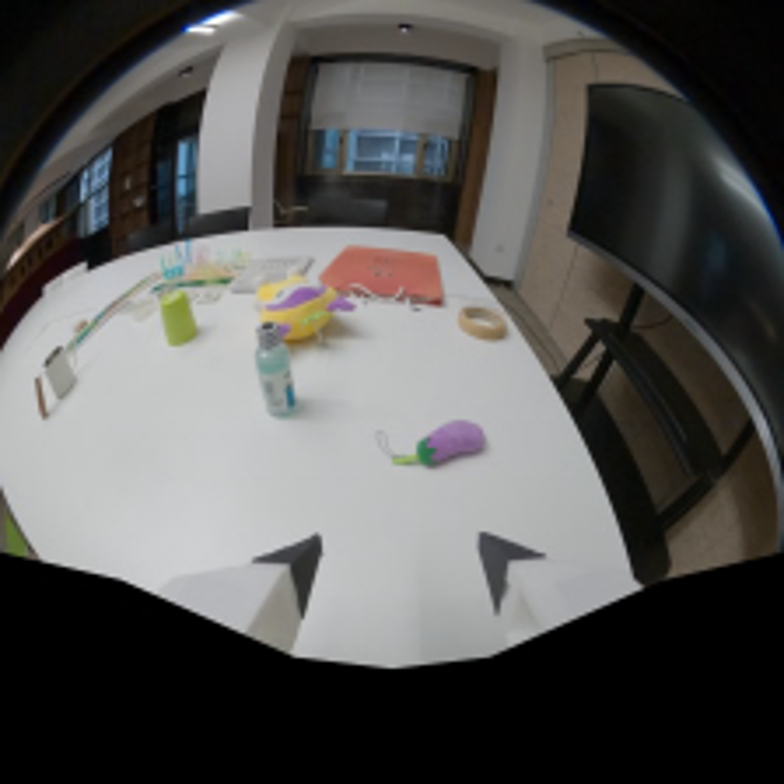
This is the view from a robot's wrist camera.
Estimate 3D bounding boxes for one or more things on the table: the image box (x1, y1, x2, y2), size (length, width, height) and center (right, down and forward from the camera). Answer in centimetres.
- purple eggplant toy: [392, 420, 486, 466], [10.7, 3.4, 3.3], [5.6, 6.2, 33.9] cm

